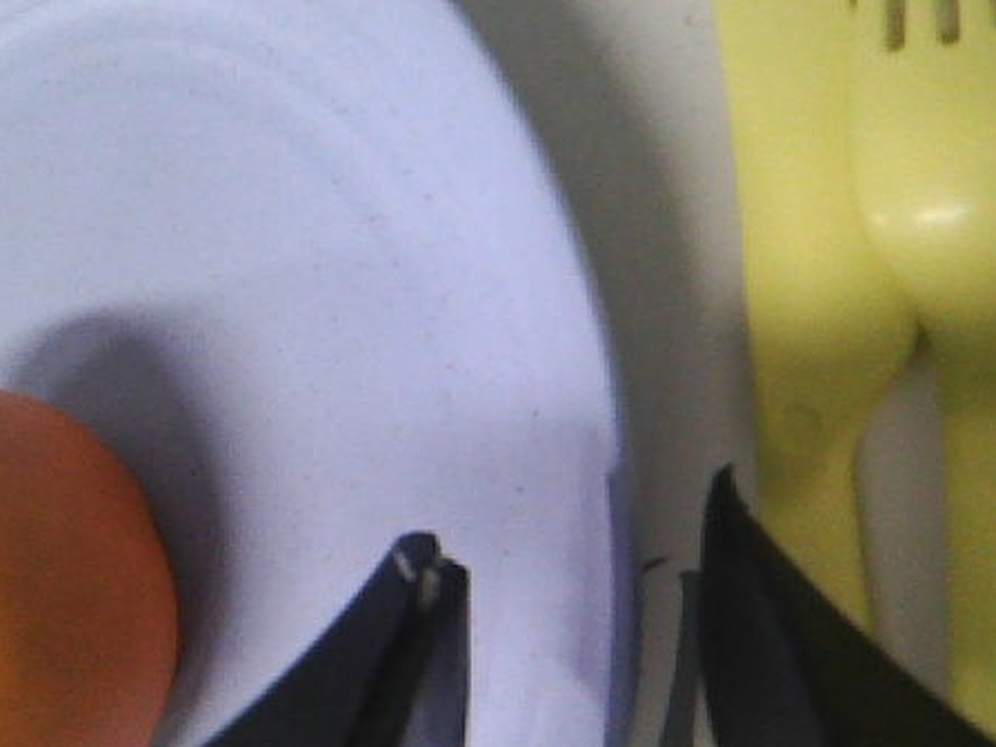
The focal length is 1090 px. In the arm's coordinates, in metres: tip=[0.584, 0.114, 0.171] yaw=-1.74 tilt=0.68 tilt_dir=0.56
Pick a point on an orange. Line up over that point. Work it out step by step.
Orange: pixel (12, 579)
Spot straight below the gripper: (661, 586)
Gap right in the image ≈ -0.073 m
Gap up in the image ≈ 0.003 m
Image right, in the arm's axes = (cos(yaw), sin(yaw)) = (cos(-1.74), sin(-1.74)) = (-0.168, -0.986)
Image up, in the arm's axes = (-sin(yaw), cos(yaw)) = (0.986, -0.168)
Move = gap right × image right + gap up × image up = -0.073 × (-0.168, -0.986) + 0.003 × (0.986, -0.168) = (0.015, 0.071) m
Target = tip + move = (0.584, 0.114) + (0.015, 0.071) = (0.599, 0.185) m
Length of the move = √(0.015² + 0.071²) = 0.073 m
Lined up to begin with (within 0.02 m)? 0.073 ≥ 0.02, so no
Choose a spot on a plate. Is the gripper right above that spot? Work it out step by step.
Plate: pixel (203, 187)
Spot straight below the gripper: (661, 586)
Gap right in the image ≈ -0.079 m
Gap up in the image ≈ 0.061 m
Image right, in the arm's axes = (cos(yaw), sin(yaw)) = (cos(-1.74), sin(-1.74)) = (-0.168, -0.986)
Image up, in the arm's axes = (-sin(yaw), cos(yaw)) = (0.986, -0.168)
Move = gap right × image right + gap up × image up = -0.079 × (-0.168, -0.986) + 0.061 × (0.986, -0.168) = (0.073, 0.068) m
Target = tip + move = (0.584, 0.114) + (0.073, 0.068) = (0.657, 0.182) m
Length of the move = √(0.073² + 0.068²) = 0.100 m
Lined up (within 0.02 m)? 0.100 ≥ 0.02, so no
